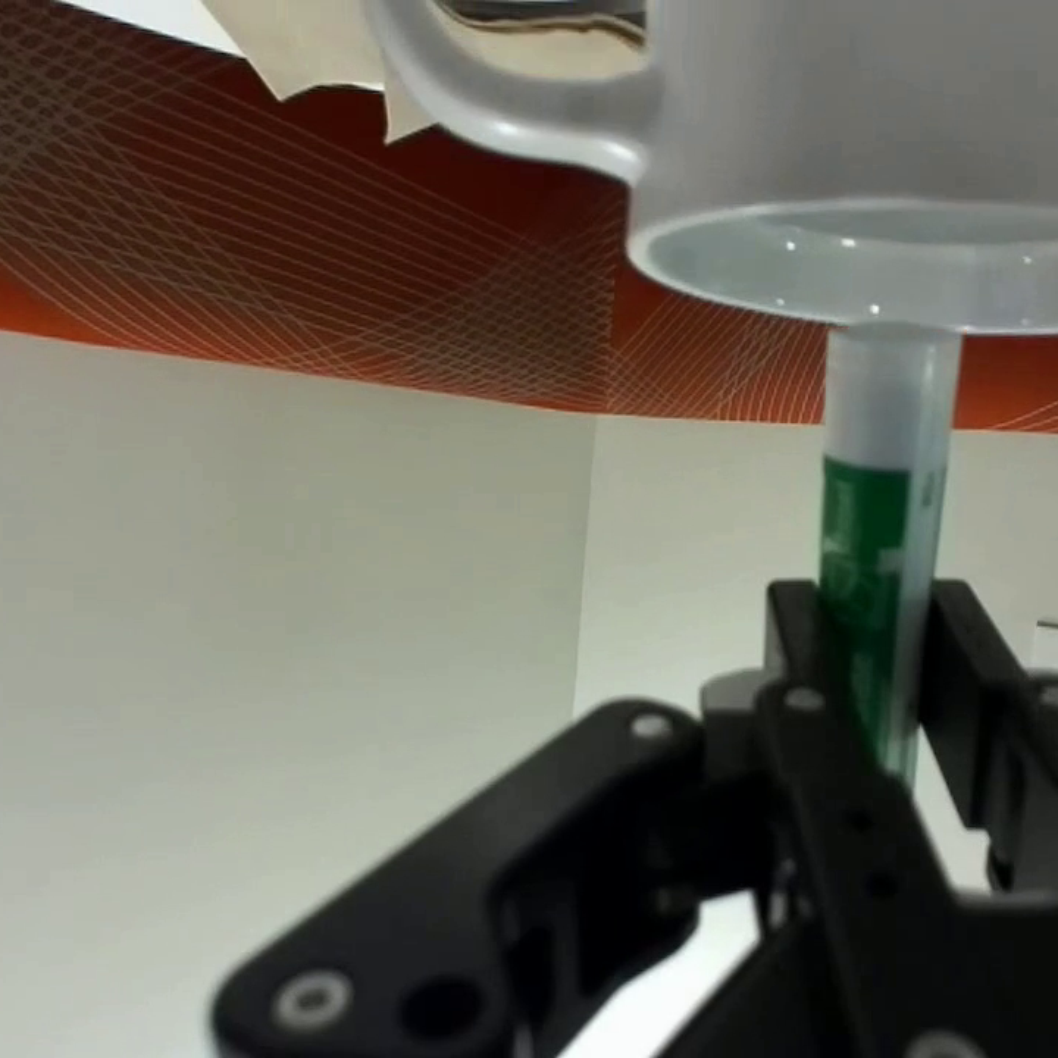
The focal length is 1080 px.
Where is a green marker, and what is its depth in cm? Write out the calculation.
Location: (892, 362)
Endpoints: (821, 543), (935, 556)
Apparent size = sqrt((935 - 821)^2 + (556 - 543)^2) = 115 px
Real size ≈ 1.6 cm
Depth = focal length * real size / apparent size = 1080 * 1.6 / 115 = 15.0 cm
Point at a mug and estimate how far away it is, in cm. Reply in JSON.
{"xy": [985, 166], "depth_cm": 11.7}
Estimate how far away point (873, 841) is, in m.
0.094
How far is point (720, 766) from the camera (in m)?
0.123
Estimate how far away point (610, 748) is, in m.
0.115
